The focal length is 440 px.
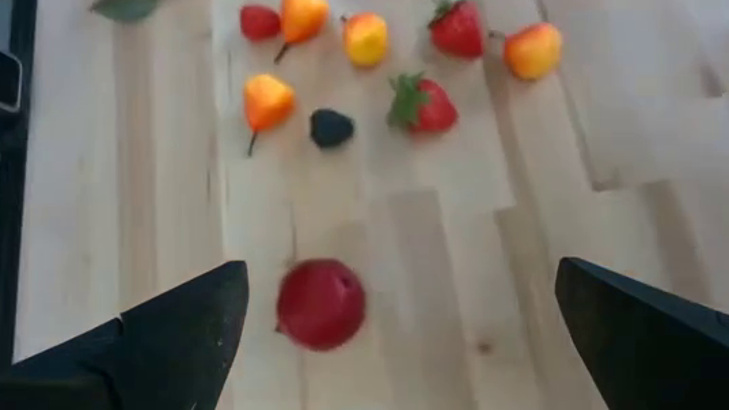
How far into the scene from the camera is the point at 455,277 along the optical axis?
0.247 meters

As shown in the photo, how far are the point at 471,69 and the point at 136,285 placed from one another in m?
0.248

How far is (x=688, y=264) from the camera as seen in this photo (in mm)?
231

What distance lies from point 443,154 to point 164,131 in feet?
0.608

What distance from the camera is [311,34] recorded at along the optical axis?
29.3 centimetres

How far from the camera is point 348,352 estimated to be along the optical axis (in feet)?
0.806

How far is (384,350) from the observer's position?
0.243 metres

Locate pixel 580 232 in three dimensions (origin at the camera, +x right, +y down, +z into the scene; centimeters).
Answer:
(12.0, 1.5, 24.3)

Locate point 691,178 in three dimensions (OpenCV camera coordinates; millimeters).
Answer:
(183, -15, 242)

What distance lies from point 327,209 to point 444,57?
4.83 inches

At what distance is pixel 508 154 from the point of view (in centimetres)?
26.1

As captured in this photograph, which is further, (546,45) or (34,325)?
(34,325)

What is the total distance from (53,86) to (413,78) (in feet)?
0.860

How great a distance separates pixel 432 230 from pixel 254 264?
10.8cm

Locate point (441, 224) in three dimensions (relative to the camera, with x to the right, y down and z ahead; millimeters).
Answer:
(45, 11, 256)

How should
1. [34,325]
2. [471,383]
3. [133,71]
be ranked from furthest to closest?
[133,71]
[34,325]
[471,383]

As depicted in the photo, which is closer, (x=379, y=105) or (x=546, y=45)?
(x=546, y=45)

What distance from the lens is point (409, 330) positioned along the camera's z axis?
9.60 inches

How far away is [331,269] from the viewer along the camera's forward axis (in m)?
0.222

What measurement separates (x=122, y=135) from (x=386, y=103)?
0.181 m

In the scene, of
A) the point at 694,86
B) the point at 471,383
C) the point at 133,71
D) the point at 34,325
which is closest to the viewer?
the point at 471,383

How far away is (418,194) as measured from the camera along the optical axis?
0.263 m

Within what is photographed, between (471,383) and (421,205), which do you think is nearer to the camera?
(471,383)
